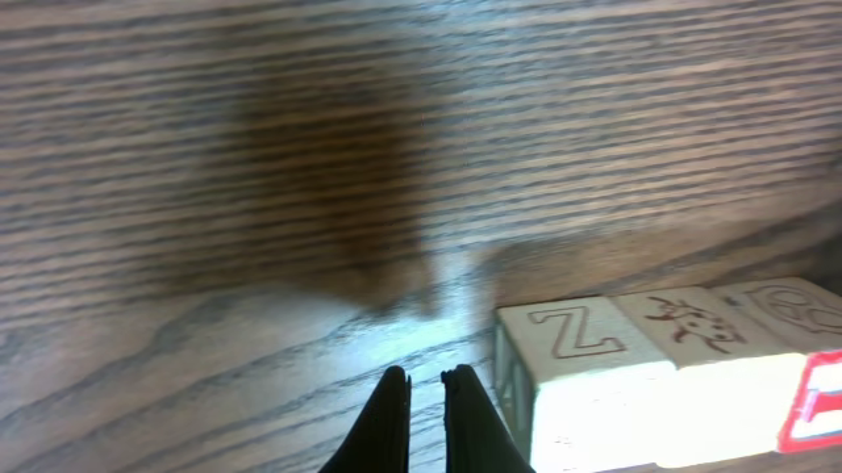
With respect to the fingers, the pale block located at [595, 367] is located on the right.
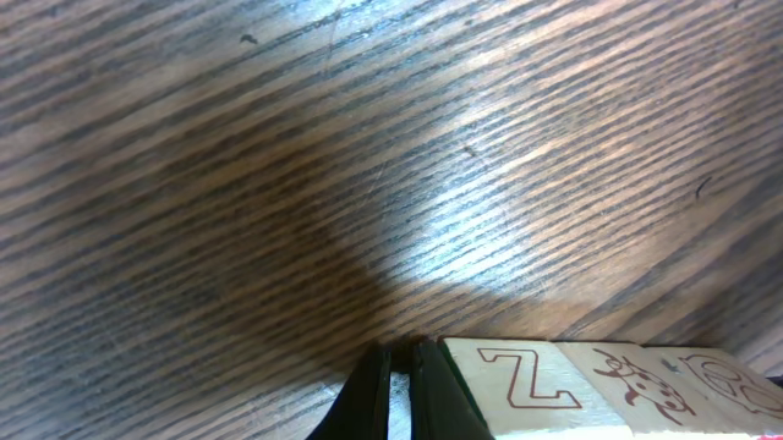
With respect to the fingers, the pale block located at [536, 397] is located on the right.
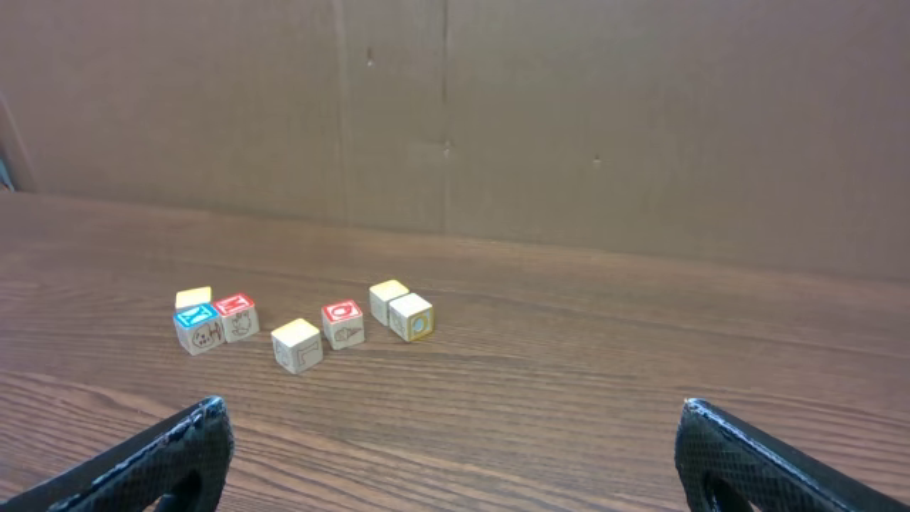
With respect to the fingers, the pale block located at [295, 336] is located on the left.
